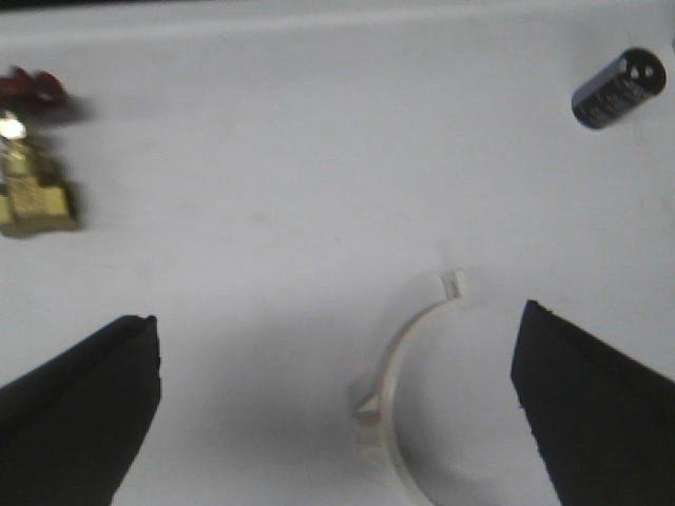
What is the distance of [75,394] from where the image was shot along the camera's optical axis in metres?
0.073

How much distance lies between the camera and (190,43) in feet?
1.000

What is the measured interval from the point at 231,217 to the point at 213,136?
0.049m

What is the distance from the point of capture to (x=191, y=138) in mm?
292

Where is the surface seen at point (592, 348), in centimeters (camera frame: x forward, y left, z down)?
(8.3, -4.1, 1.9)

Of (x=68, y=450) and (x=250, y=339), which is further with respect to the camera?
(x=250, y=339)

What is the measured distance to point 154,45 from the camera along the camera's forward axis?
0.300 metres

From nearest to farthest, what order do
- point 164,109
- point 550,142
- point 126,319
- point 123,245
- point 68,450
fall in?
point 68,450, point 126,319, point 123,245, point 164,109, point 550,142

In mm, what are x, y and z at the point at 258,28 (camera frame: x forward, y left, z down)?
(314, 48, -121)

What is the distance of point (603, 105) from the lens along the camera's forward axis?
0.313 m

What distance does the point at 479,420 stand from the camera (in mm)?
281

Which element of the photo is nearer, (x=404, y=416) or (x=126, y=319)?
(x=126, y=319)

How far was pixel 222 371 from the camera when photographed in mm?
267

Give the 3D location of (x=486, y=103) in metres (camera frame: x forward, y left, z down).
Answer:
(0.329, -0.094, -0.080)

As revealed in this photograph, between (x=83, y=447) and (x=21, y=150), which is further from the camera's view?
(x=21, y=150)

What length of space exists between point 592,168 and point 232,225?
22.3cm

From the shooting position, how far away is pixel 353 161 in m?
0.306

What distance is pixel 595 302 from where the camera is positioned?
30.3 cm

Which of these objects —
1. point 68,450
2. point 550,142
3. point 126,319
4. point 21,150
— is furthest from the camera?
point 550,142

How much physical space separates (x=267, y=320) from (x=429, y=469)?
0.374 ft

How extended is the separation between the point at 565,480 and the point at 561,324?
0.083ft

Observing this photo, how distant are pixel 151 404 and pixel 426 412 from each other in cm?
20.9

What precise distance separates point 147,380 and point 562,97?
32.4cm
